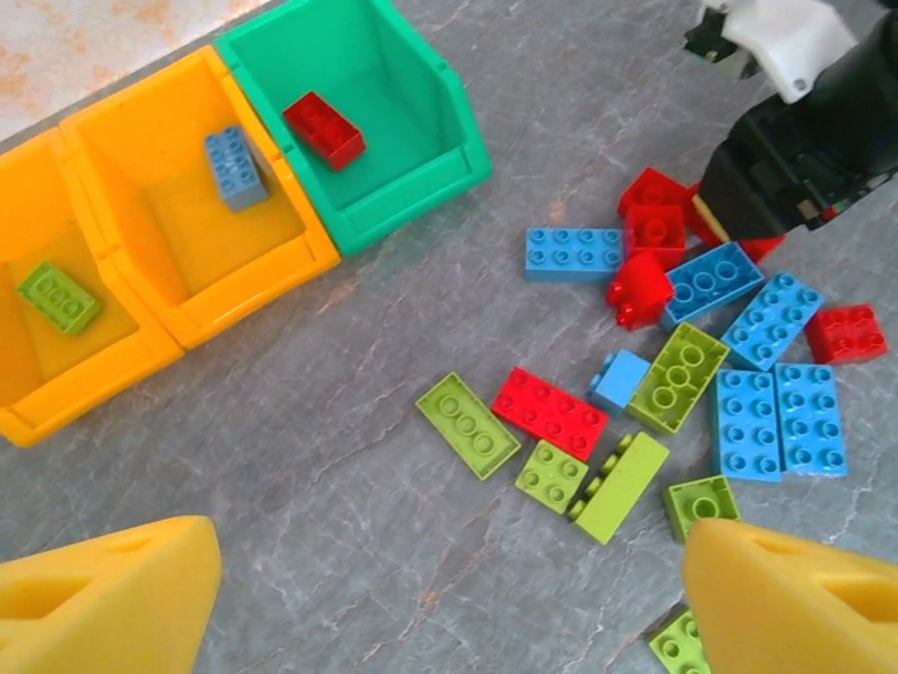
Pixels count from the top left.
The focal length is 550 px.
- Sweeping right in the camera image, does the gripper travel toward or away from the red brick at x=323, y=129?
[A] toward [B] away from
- B
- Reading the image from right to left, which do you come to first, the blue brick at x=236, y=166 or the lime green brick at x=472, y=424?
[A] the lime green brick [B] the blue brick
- A
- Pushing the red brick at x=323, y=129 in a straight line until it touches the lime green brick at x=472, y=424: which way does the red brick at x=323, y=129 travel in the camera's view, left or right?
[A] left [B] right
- B
